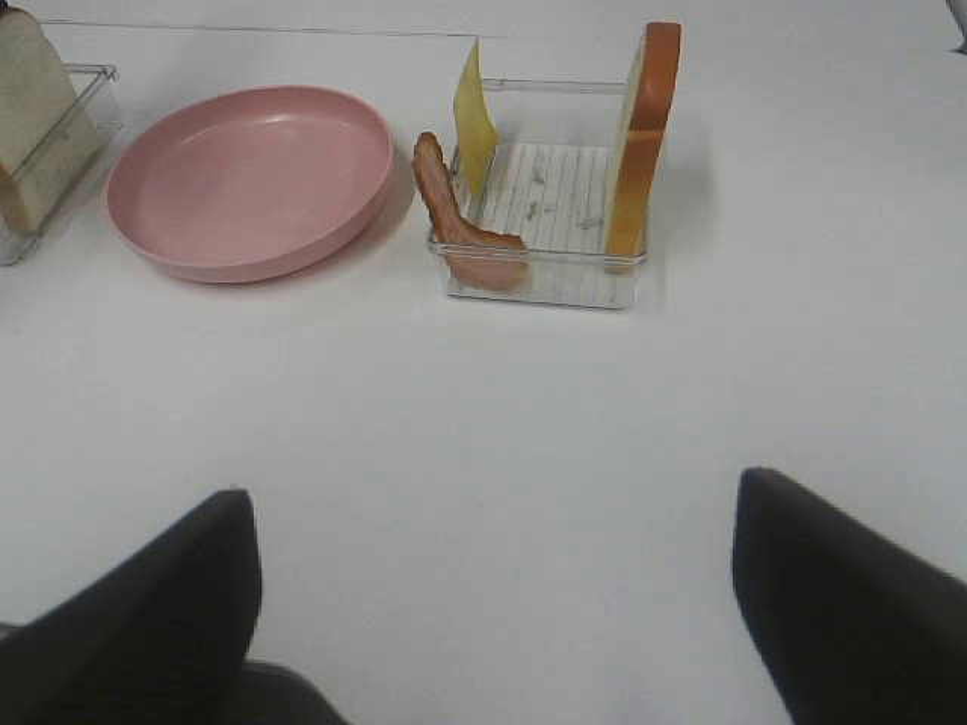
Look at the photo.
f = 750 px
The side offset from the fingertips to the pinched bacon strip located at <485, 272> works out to 9 millimeters right.
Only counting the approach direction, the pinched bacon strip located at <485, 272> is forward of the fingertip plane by 347 millimeters.
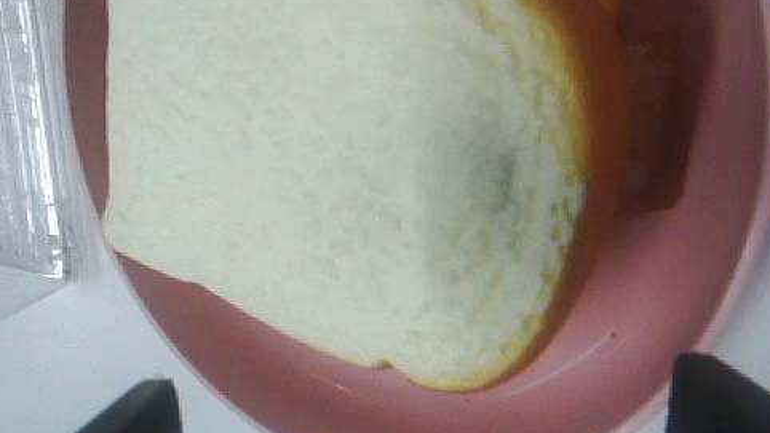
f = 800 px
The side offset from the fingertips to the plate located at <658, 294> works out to 62 millimeters right.
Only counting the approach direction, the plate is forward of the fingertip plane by 73 millimeters.
